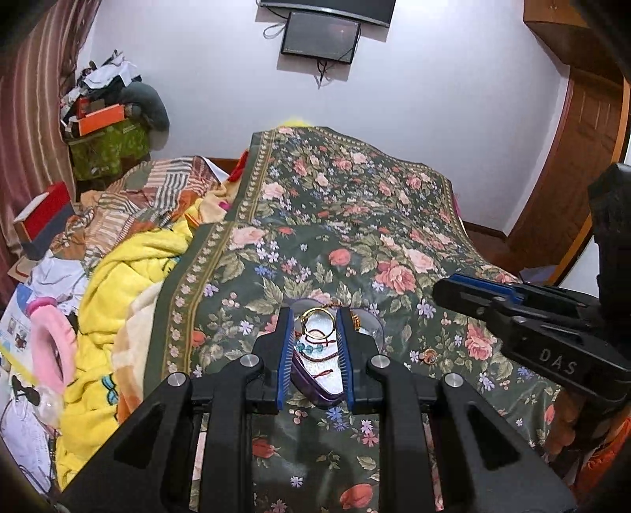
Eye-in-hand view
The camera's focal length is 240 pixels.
Operator: How much distance separates the camera from the spot at (355,254)? Report lengths in cm. Round it. Digits only.
Robot: 31
Operator: How much distance separates the camera from the spot at (138,323)? Report lengths in cm. Round it. Digits only.
Robot: 22
Operator: How much distance separates the camera from the spot at (389,451)? Report lengths in cm. Round it. Digits only.
Robot: 4
Operator: How much distance separates the camera from the spot at (477,93)? Report lengths in cm. Round it. Digits only.
Robot: 112
Operator: How much distance separates the camera from the spot at (143,99)? Report lengths in cm. Round it. Digits only.
Robot: 89
Operator: How much distance separates the camera from the spot at (357,98)? Report lengths in cm. Round it. Digits only.
Robot: 123
Operator: So how far is the spot at (357,98) from the spot at (143,99)? Report lengths in cm. Round it. Digits only.
Robot: 128
Operator: How far away does the spot at (162,300) sit from the point where this was shot? Report lengths in cm. Round it. Digits only.
Robot: 23
